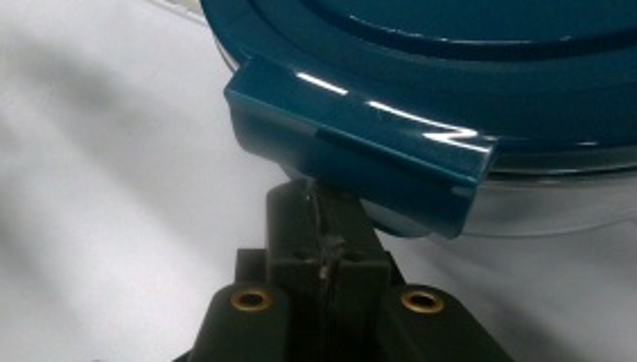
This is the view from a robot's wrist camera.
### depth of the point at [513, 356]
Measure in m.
roughly 0.137 m

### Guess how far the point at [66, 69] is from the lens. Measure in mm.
roughly 243 mm

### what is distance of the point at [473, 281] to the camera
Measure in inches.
roughly 5.9 in

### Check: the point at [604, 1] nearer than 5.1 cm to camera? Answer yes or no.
no

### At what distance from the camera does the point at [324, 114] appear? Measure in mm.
roughly 86 mm

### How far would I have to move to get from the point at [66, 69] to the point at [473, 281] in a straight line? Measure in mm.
roughly 218 mm

